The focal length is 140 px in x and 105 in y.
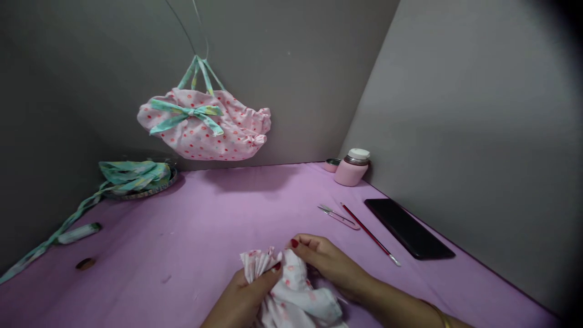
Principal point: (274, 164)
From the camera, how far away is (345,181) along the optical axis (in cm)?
45.5

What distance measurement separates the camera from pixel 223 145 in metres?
0.321

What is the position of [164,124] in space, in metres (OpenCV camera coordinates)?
(-0.222, -0.108, 0.287)

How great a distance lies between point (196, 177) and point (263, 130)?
321 mm

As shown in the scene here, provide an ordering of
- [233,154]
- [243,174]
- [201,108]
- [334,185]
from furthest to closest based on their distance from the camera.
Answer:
[243,174]
[334,185]
[233,154]
[201,108]

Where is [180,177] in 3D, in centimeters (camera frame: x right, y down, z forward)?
(-32.8, 6.1, 49.4)

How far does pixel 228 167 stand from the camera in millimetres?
564

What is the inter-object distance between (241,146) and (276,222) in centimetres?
24.7

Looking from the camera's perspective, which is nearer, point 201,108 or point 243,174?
point 201,108

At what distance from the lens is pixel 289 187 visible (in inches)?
17.90

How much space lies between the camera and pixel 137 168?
382 millimetres

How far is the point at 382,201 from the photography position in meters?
0.394

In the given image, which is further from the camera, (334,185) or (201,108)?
(334,185)

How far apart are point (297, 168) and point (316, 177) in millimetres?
95

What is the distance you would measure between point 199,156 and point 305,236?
0.314 meters

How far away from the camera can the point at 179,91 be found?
0.922ft

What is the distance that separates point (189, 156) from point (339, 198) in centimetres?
42.7

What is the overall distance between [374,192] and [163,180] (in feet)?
2.103

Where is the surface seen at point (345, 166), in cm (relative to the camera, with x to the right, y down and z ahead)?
(22.1, 0.9, 44.1)

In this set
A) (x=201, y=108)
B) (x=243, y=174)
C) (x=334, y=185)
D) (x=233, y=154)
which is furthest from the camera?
(x=243, y=174)

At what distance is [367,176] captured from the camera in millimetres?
470

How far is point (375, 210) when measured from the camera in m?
0.365
